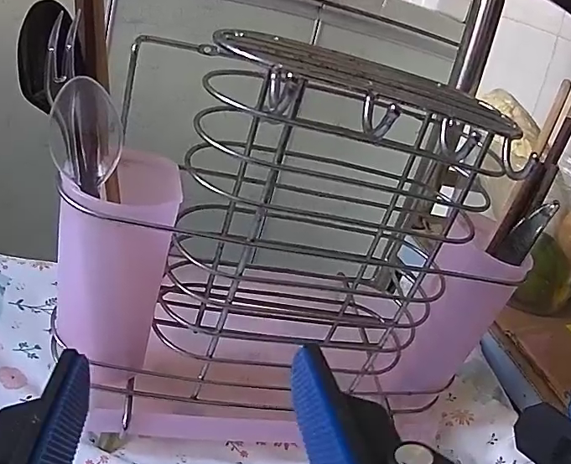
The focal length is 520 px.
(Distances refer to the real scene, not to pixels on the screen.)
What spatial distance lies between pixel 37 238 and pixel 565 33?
1155mm

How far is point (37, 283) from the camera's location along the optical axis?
15.02 inches

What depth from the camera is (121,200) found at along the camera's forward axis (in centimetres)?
24.1

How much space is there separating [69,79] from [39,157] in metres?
0.794

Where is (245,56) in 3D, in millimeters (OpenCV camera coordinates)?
(-14, -69, 195)

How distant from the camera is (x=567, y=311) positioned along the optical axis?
576 mm

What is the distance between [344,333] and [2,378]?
250 millimetres

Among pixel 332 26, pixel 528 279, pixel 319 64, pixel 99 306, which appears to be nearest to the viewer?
pixel 319 64

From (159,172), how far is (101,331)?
89 millimetres

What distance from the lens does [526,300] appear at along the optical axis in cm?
53.0

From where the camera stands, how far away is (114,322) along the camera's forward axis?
255 mm

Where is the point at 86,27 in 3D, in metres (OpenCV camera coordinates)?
(-0.093, -0.100, 0.222)

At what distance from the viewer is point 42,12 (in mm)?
193

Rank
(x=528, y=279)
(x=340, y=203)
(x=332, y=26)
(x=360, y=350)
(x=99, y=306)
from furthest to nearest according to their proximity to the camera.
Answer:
(x=340, y=203)
(x=332, y=26)
(x=528, y=279)
(x=360, y=350)
(x=99, y=306)

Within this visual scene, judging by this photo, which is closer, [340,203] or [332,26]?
[332,26]

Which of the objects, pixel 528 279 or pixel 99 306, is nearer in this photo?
pixel 99 306

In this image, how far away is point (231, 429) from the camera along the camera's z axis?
298 mm

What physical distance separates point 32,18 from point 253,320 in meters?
0.255

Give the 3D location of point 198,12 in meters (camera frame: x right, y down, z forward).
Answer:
(-0.148, -0.400, 0.874)

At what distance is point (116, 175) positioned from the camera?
0.240m

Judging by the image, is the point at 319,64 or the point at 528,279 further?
the point at 528,279

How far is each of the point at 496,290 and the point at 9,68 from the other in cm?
86.3

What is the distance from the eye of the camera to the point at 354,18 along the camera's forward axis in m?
0.983
